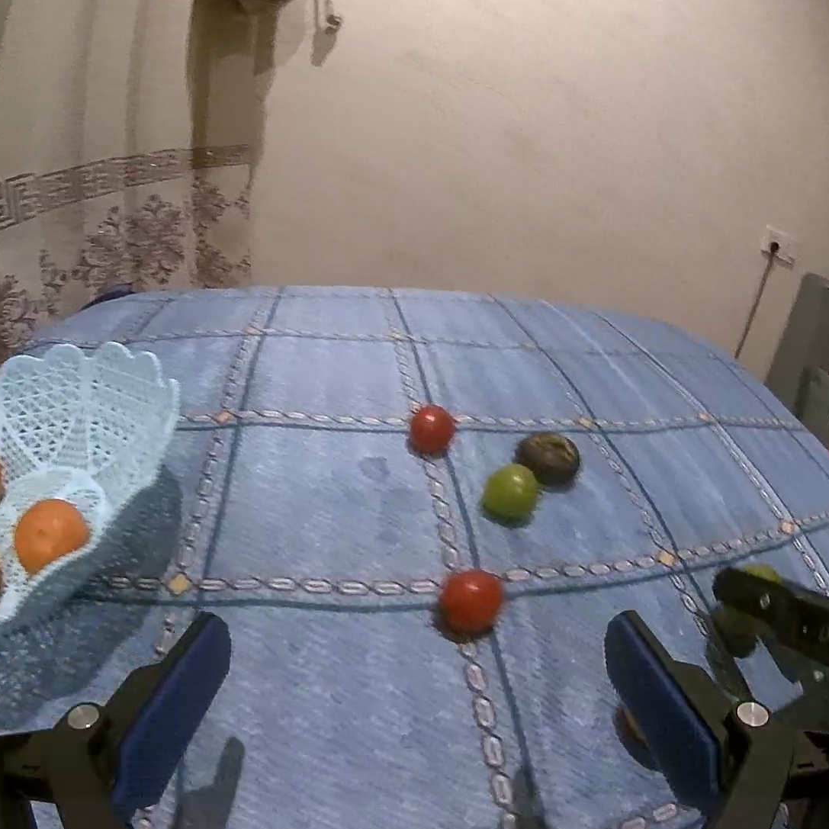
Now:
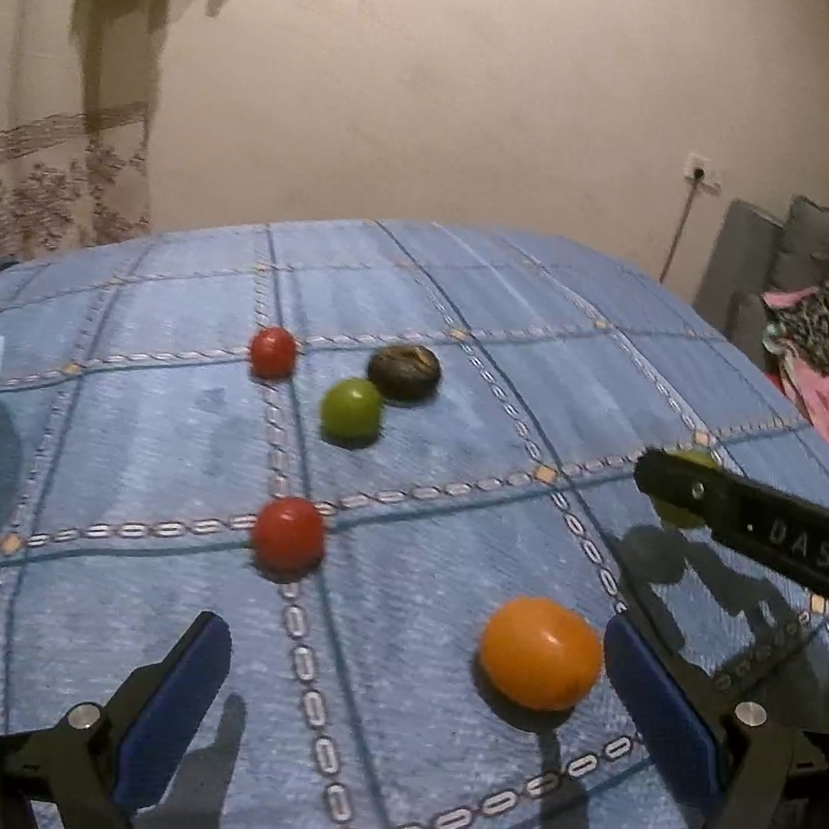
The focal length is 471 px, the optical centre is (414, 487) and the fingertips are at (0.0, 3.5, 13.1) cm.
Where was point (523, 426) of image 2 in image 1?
[647, 514]
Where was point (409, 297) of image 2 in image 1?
[539, 382]
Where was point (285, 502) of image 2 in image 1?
[470, 574]
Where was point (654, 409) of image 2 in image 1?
[749, 501]
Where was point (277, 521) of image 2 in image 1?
[464, 590]
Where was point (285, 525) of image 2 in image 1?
[471, 594]
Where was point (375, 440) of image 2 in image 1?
[530, 520]
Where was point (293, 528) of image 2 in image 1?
[478, 597]
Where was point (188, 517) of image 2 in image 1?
[369, 578]
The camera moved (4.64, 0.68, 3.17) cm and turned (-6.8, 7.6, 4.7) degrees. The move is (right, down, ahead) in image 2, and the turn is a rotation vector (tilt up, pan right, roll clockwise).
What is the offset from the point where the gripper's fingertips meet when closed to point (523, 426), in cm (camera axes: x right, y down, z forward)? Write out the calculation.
Match in image 1: (647, 514)
Lens distortion: too large to triangulate
Depth ~ 24.6 cm
Right of the camera ~ 5.8 cm
Down from the camera ~ -3.3 cm
From the fingertips = (right, down, depth) - fingertips = (5.8, -3.3, 24.6) - (0.0, 3.5, 13.1) = (5.8, -6.8, 11.5) cm
If I closed now, would that point be between the fingertips? no
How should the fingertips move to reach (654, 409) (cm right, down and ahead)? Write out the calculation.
Match in image 1: (749, 501)
Lens distortion: too large to triangulate
Depth ~ 27.2 cm
Right of the camera ~ 15.4 cm
Down from the camera ~ -5.0 cm
From the fingertips = (right, down, depth) - fingertips = (15.4, -5.0, 27.2) - (0.0, 3.5, 13.1) = (15.4, -8.5, 14.1) cm
If I closed now, would that point be between the fingertips? no
